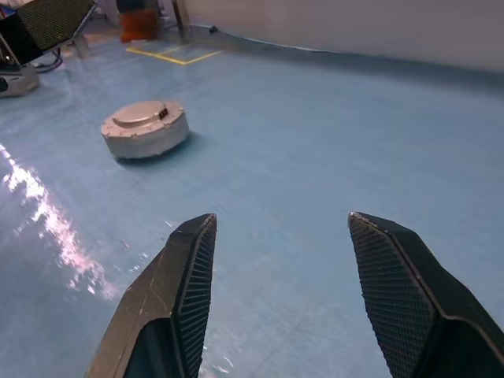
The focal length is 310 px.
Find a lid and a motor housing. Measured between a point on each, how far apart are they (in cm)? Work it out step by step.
Lid: at (140, 114), depth: about 38.4 cm
Motor housing: at (144, 131), depth: about 36.8 cm
Gap in the image plane: about 2.6 cm
Depth gap = 38.4 - 36.8 = 1.6 cm
Straight-line distance = sqrt(gap in the image plane^2 + depth gap^2) = sqrt(2.6^2 + 1.6^2) = 3.1 cm
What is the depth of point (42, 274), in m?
0.262
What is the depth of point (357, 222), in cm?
9.9
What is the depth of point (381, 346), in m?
0.080
